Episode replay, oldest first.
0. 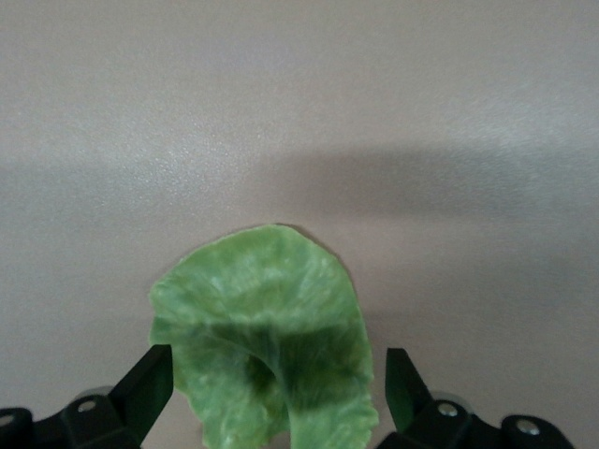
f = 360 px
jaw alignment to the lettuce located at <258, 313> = left: 1.0 centimeters, up: 2.3 centimeters
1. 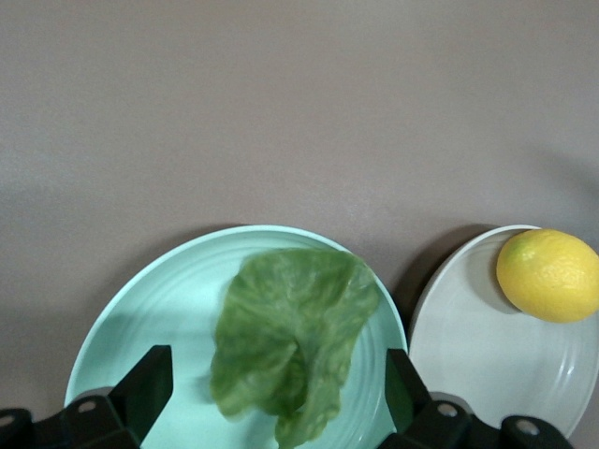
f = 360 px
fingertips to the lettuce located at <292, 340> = 4.8 centimeters
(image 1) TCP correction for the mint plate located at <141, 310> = left: 7.3 centimeters, up: 1.8 centimeters
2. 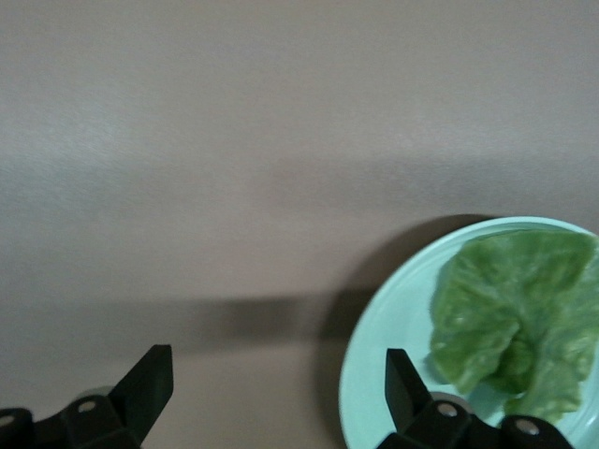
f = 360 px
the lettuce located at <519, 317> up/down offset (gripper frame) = up: 0.8 centimeters
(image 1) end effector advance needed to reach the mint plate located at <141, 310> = 2.4 centimeters
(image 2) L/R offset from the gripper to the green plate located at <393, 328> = right: 6.3 centimeters
